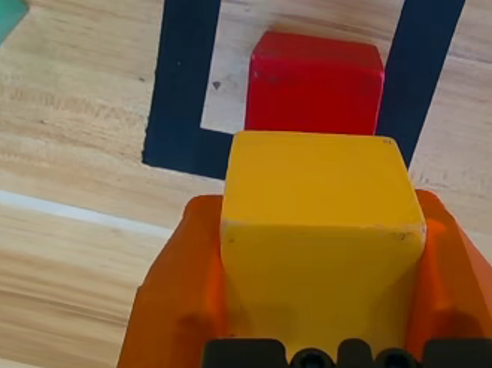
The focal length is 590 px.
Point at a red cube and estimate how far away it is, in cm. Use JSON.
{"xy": [312, 84], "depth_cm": 17.4}
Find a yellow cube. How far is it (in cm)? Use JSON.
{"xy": [322, 218], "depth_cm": 11.4}
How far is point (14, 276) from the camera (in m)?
0.259
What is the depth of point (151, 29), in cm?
21.1
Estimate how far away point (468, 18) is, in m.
0.202
